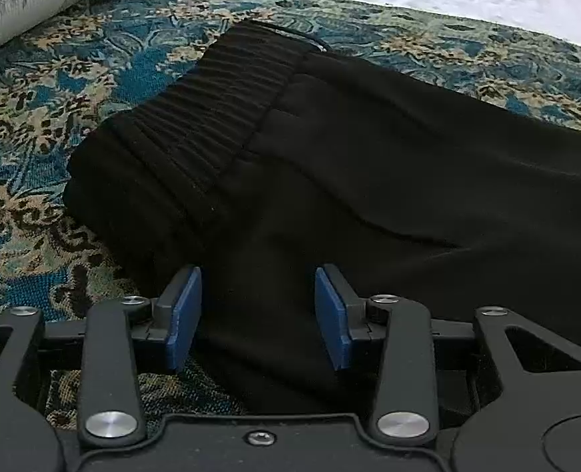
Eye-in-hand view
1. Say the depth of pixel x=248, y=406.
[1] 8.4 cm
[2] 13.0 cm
[2]
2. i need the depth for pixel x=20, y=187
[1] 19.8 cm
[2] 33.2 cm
[1]
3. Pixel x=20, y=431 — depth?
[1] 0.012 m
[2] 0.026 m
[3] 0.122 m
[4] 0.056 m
[4]
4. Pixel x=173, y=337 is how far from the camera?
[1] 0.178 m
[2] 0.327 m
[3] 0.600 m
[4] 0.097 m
[4]
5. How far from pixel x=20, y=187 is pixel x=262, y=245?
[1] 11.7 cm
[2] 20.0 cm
[1]
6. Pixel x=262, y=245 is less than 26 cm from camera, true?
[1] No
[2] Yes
[2]
